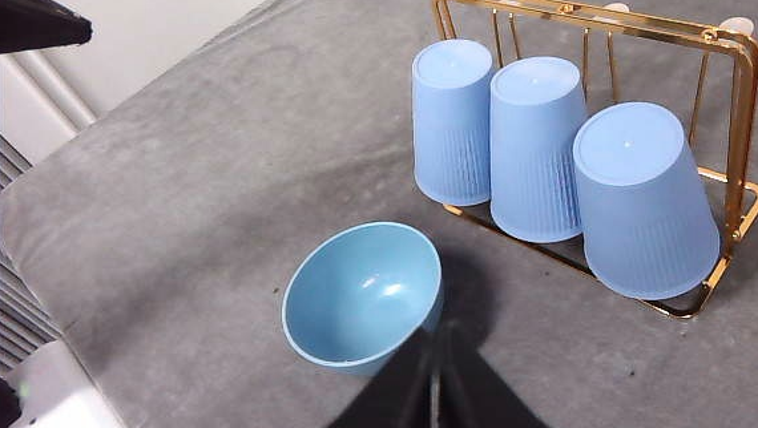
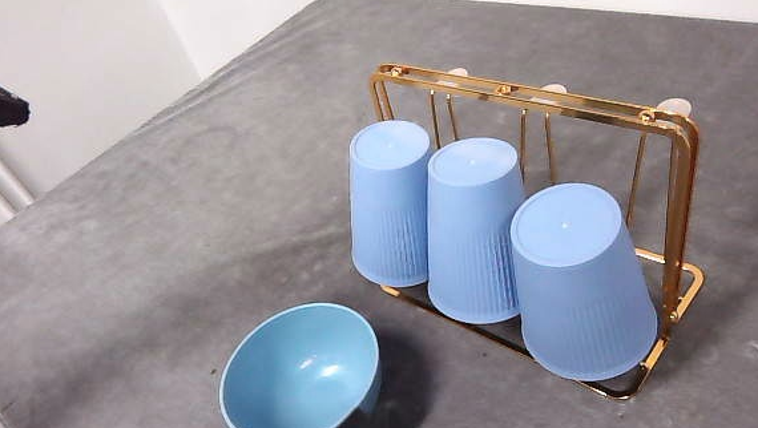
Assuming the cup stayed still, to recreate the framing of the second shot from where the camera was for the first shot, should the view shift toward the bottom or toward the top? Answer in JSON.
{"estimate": "toward the top"}
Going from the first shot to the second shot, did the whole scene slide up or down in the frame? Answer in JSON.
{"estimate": "down"}
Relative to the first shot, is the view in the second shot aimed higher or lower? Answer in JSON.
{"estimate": "higher"}
